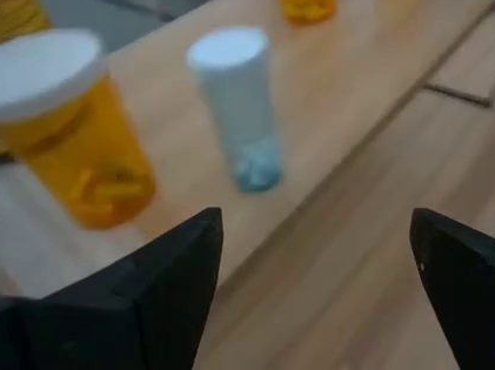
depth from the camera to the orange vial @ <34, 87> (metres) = 0.110
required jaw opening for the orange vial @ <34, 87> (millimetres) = 40
